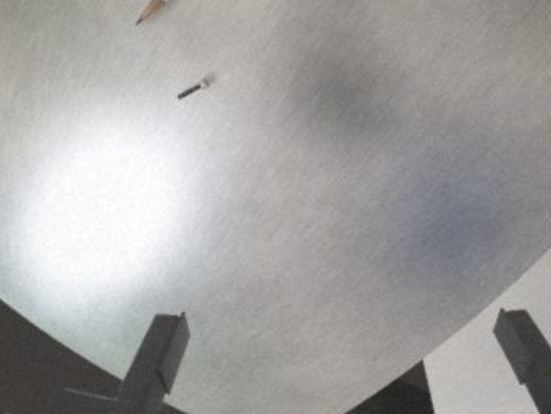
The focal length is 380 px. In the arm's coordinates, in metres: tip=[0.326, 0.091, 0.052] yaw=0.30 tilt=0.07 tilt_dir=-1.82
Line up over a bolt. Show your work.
Bolt: pixel (200, 85)
Where the gripper would land: (337, 168)
Offset right in the image ≈ -0.070 m
Offset up in the image ≈ 0.047 m
Image right, in the arm's axes = (cos(yaw), sin(yaw)) = (cos(0.30), sin(0.30)) = (0.955, 0.296)
Image up, in the arm's axes = (-sin(yaw), cos(yaw)) = (-0.296, 0.955)
Move = offset right × image right + offset up × image up = -0.070 × (0.955, 0.296) + 0.047 × (-0.296, 0.955) = (-0.081, 0.024) m
Goal = tip + move = (0.326, 0.091) + (-0.081, 0.024) = (0.245, 0.115) m
Distance to move = √((-0.081)² + 0.024²) = 0.084 m
Lined up to begin with (within 0.02 m)? 0.084 ≥ 0.02, so no
